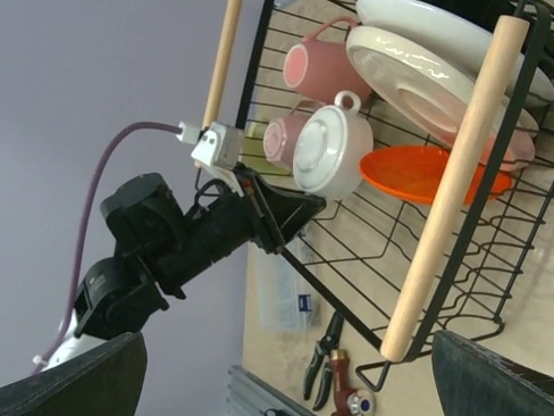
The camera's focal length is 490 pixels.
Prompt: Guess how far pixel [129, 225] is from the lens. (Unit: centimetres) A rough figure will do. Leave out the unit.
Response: 48

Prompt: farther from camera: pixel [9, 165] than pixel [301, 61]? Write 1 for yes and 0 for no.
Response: 1

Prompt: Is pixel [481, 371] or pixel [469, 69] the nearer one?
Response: pixel [481, 371]

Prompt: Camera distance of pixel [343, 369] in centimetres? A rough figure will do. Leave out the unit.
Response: 70

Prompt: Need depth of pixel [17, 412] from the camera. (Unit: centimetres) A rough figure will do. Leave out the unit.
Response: 8

